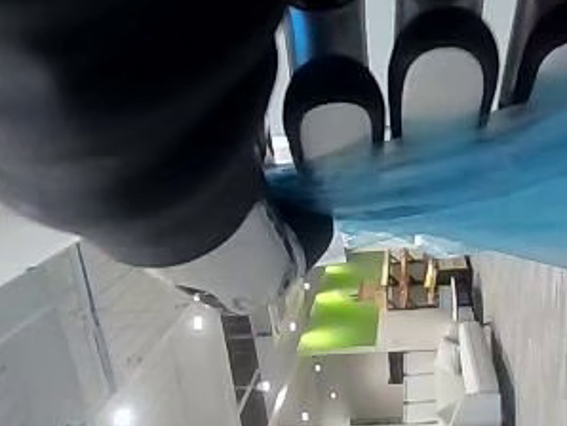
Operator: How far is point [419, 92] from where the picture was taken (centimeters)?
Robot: 9.5 centimeters
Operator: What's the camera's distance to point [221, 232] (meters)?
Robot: 0.081 meters
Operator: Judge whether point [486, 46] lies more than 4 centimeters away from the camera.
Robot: Yes
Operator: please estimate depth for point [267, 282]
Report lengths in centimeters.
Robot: 9.5 centimeters
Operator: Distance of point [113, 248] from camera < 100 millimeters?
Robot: Yes
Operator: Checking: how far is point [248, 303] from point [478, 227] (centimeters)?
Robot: 4.0 centimeters
